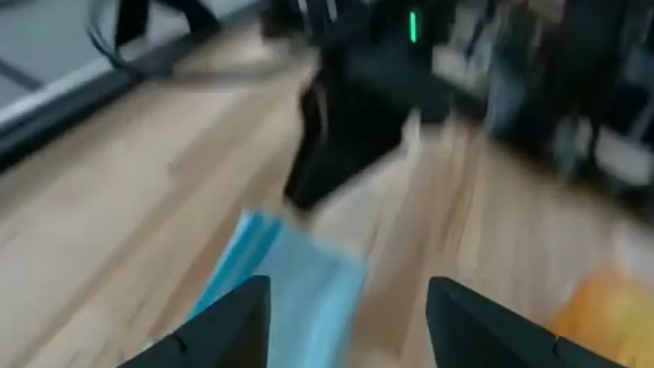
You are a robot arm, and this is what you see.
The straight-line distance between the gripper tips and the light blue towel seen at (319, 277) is 8 in.
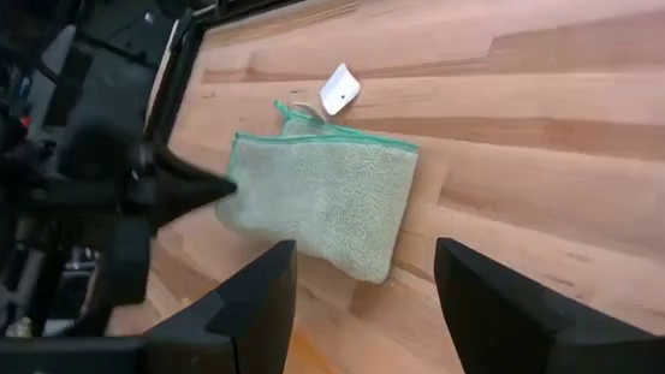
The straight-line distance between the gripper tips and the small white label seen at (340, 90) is 10 in.
